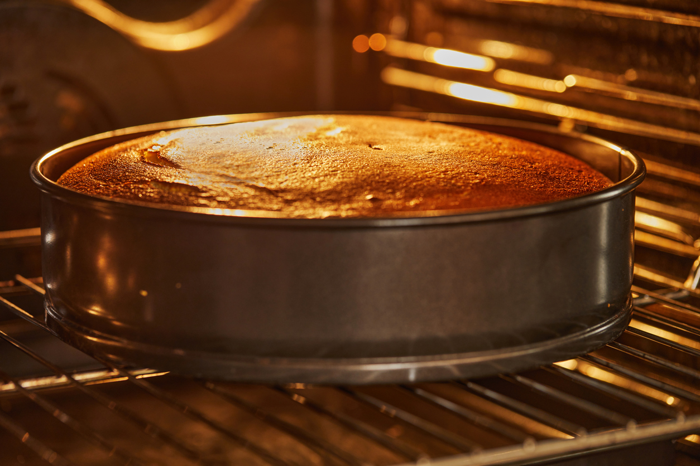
### How far does the pan rim seen at column 316, row 224 extend at its longest? [centimeters]
25.4

### How long is the cake seen at column 335, row 170 physically? [centimeters]
25.9

### Please, the length of the round metal pan seen at column 338, row 276? [centimeters]
24.3

### Could you work out the distance between the cake seen at column 335, row 170 and the round metal pan seen at column 338, row 276? [centimeters]
8.4

